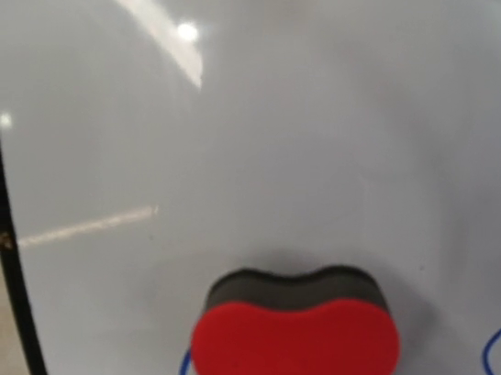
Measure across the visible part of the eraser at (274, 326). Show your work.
True size ≈ 3.7 cm
Endpoints: (195, 326), (395, 326)
Size in the image = 395 - 195 = 200 px
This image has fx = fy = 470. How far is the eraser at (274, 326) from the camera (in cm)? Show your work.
Depth = focal length * true size / size in the image = 470 * 3.7 / 200 = 8.7 cm
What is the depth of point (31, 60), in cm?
9.8
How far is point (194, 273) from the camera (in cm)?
10.3
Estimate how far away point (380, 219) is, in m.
0.105
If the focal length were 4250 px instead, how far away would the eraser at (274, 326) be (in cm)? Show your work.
Depth = focal length * true size / size in the image = 4250 * 3.7 / 200 = 78.6 cm
